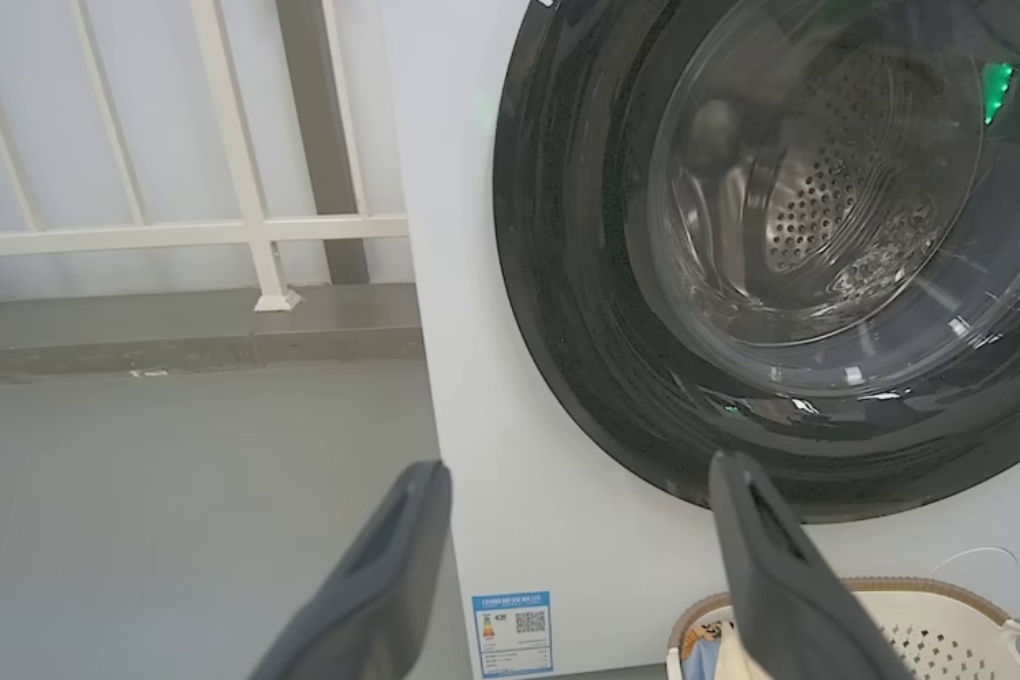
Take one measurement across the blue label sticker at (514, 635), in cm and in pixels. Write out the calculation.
Real span: about 6.0 cm
Edges: (476, 638), (550, 633)
Apparent span = sqrt((550 - 476)^2 + (638 - 633)^2) = 74 px
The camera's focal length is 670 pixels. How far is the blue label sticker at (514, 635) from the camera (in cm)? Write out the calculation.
Distance = focal length * real span / apparent span = 670 * 6.0 / 74 = 54.3 cm
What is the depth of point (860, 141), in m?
0.434
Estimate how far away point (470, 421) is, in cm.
45.0
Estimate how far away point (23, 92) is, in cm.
96.8
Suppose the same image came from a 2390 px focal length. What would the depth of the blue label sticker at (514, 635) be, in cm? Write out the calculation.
Distance = focal length * real span / apparent span = 2390 * 6.0 / 74 = 193.8 cm
